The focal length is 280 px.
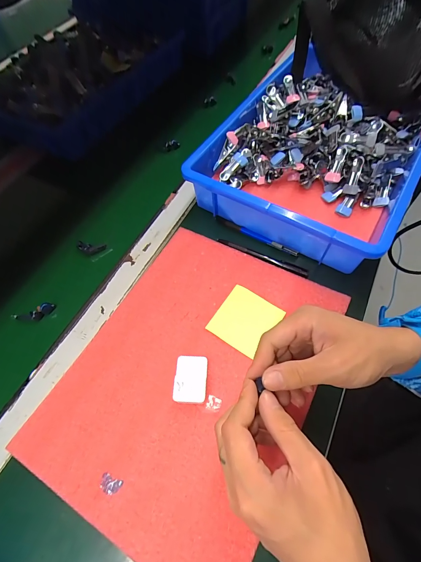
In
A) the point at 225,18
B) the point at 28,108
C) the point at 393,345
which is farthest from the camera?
the point at 225,18

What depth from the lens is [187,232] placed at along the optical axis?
0.433m

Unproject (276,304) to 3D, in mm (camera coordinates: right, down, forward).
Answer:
(87, 31, 368)

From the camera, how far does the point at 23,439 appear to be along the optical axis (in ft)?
0.992

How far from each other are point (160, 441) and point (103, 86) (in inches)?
23.63

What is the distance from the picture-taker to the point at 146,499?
0.273 meters

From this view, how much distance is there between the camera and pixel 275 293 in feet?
1.230

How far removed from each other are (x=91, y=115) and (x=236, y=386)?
54.7 cm

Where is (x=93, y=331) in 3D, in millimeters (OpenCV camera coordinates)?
(-156, 67, 373)

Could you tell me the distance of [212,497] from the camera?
0.895ft

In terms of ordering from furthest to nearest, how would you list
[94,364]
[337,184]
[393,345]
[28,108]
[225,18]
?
[225,18]
[28,108]
[337,184]
[94,364]
[393,345]

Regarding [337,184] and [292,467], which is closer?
[292,467]

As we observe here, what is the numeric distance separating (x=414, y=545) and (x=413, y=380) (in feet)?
0.525

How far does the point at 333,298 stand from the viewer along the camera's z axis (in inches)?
14.44

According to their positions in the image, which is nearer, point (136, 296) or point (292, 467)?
point (292, 467)

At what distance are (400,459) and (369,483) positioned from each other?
52 millimetres

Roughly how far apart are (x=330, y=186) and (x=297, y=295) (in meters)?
0.196

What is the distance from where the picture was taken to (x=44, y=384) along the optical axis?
0.342m

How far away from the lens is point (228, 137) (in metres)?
0.448

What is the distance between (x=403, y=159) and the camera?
17.06 inches

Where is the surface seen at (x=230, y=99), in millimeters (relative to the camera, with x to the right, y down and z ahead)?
(60, -554, 855)

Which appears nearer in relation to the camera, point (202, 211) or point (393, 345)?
point (393, 345)

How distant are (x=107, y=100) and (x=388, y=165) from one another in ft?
1.677
